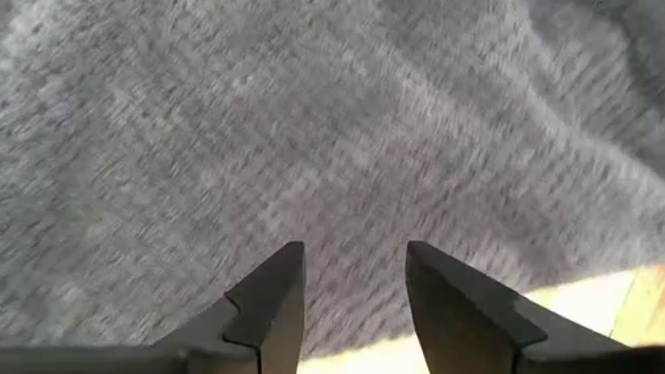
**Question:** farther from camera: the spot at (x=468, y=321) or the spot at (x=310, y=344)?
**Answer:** Farther: the spot at (x=310, y=344)

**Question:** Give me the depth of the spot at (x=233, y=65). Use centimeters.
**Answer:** I'd say 19.2 centimetres.

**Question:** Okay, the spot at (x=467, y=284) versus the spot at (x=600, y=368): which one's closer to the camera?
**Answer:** Pretty sure it's the spot at (x=600, y=368).

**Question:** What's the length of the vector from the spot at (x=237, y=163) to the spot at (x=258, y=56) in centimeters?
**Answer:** Roughly 5.0 centimetres.

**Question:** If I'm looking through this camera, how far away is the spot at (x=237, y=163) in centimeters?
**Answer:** Roughly 18.8 centimetres from the viewpoint.

